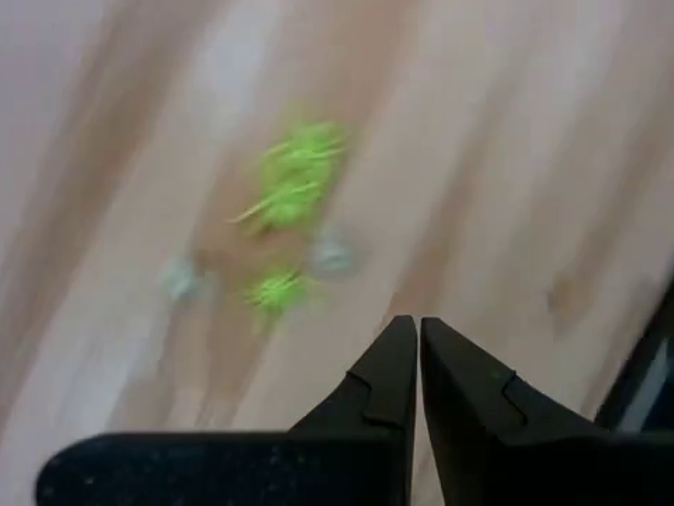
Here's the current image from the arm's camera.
straight-line distance the surface at (263, 281) to the yellow-green trinket at (292, 183): 1.5 inches.
the surface at (66, 139) or the yellow-green trinket at (292, 183) farther away: The yellow-green trinket at (292, 183).
front-most of the surface at (402, 361), the surface at (16, 203): The surface at (402, 361).
the surface at (263, 281) depth from viewpoint: 6.8 inches.
greater camera distance (the surface at (670, 103), the surface at (187, 309)): The surface at (670, 103).
